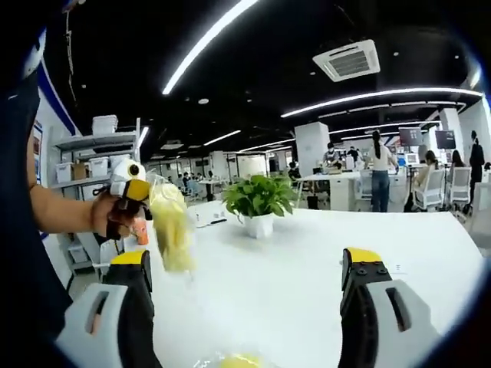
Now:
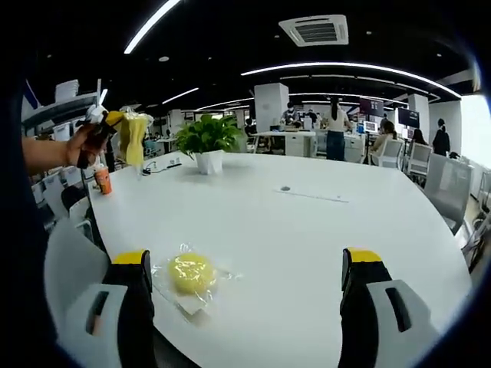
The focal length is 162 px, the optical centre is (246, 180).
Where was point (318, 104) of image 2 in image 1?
[357, 139]
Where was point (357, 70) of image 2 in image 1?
[391, 98]
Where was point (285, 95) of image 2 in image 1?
[325, 134]
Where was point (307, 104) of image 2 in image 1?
[346, 141]
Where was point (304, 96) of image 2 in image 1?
[344, 133]
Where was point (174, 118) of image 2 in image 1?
[216, 159]
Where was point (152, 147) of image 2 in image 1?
[193, 188]
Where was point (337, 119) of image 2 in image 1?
[380, 157]
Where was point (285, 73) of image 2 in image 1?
[324, 112]
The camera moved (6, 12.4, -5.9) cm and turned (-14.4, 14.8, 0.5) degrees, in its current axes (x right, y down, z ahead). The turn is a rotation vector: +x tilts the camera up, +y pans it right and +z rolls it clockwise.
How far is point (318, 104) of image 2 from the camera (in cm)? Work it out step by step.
Same point in image 1: (357, 139)
Lens distortion: too large to triangulate
Depth ≈ 560.2 cm
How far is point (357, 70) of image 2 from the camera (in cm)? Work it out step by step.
Same point in image 1: (391, 98)
Lens distortion: too large to triangulate
Depth ≈ 287.1 cm
